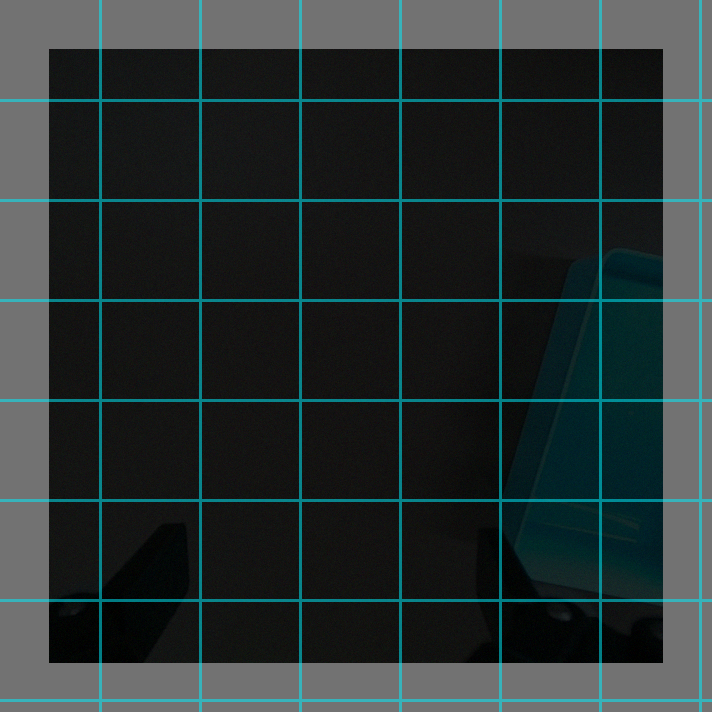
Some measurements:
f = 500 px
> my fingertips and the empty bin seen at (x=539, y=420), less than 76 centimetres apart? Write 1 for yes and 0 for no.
1
